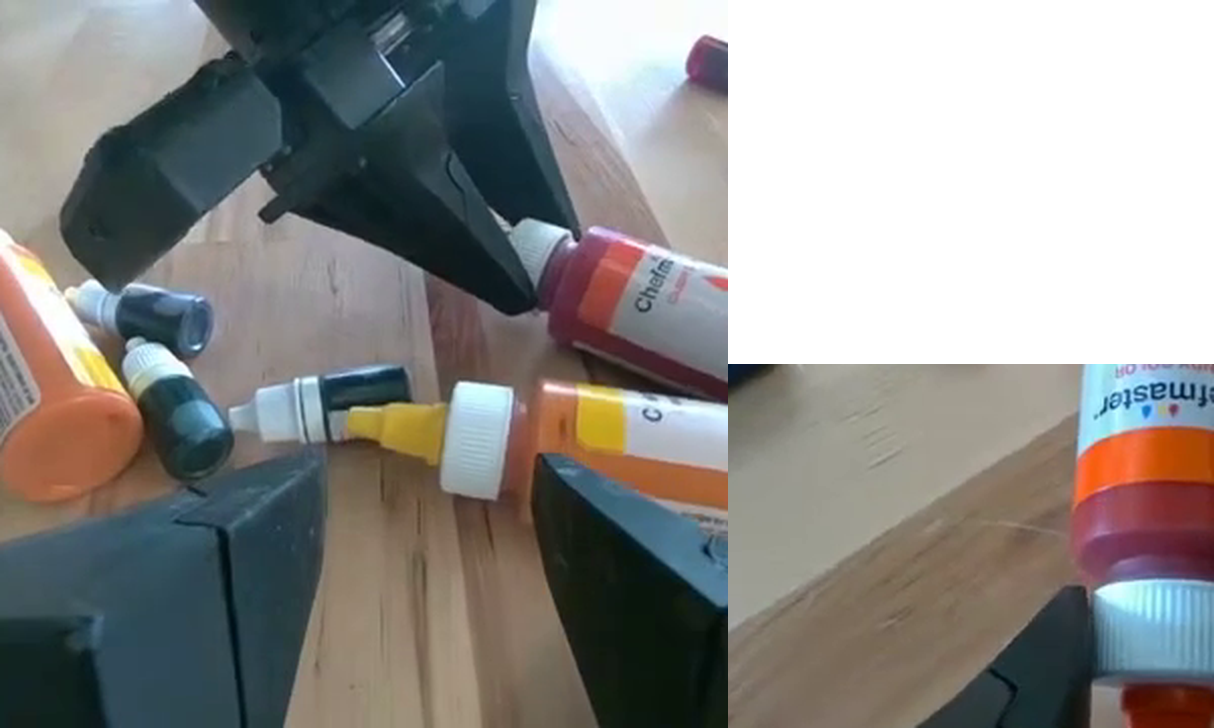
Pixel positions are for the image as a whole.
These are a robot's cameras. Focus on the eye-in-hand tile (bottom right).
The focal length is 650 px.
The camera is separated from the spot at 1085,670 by 7.6 centimetres.
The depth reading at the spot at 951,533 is 14.0 centimetres.
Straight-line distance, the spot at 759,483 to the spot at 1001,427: 5.5 centimetres.
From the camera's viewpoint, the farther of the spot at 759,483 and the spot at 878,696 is the spot at 759,483.
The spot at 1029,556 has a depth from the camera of 13.3 centimetres.
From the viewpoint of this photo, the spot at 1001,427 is 14.6 centimetres away.
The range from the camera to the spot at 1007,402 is 14.8 centimetres.
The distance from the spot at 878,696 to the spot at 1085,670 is 6.5 centimetres.
